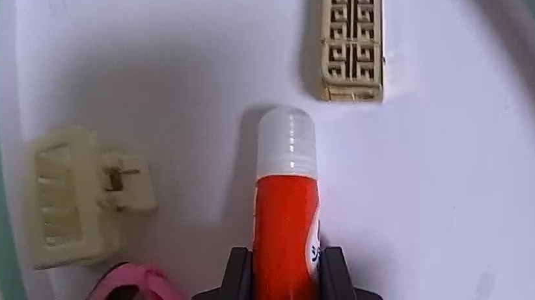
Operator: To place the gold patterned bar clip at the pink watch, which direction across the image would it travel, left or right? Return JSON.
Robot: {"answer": "left"}
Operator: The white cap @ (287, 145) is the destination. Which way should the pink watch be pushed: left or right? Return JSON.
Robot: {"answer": "right"}
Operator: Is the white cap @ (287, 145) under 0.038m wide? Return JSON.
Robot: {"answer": true}
